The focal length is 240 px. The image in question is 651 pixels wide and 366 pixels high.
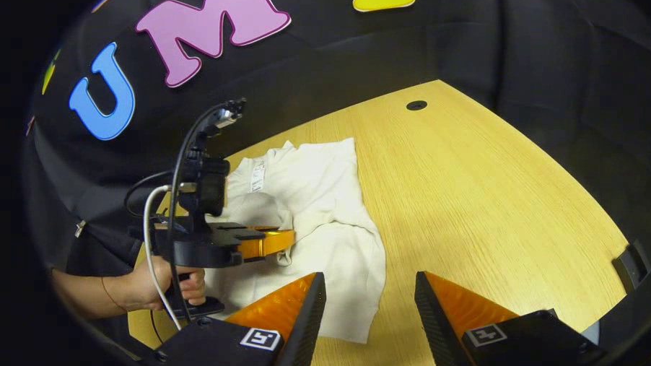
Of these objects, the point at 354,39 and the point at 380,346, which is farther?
the point at 354,39

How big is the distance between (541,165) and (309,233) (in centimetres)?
37.6

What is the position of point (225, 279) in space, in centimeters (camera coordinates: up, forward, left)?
(-17.8, 32.5, 17.0)

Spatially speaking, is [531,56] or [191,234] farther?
[531,56]

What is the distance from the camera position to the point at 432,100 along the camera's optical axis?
505 millimetres

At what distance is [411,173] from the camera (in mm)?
351

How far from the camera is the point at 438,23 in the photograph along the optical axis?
1.440 feet

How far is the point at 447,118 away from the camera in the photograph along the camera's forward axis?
16.66 inches

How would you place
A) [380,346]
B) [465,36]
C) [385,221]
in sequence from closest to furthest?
[380,346]
[385,221]
[465,36]

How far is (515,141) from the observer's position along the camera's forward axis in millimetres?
289

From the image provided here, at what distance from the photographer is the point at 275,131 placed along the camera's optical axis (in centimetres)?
69.5

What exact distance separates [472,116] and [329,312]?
47.4 centimetres

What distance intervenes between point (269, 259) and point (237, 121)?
0.49 metres

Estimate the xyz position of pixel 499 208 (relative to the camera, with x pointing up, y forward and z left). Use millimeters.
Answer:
(-39, 232, -218)

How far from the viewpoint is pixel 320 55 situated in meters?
0.51

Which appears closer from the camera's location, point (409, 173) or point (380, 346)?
point (380, 346)

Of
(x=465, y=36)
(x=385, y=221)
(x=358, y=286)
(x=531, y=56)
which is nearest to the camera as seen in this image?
(x=358, y=286)

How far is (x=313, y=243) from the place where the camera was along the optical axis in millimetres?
315

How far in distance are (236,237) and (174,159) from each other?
25.71 inches

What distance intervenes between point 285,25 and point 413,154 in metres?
0.45

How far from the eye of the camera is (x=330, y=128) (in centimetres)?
58.8

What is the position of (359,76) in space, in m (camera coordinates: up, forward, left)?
(0.338, 0.579, -0.087)

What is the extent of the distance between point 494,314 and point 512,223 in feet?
0.66
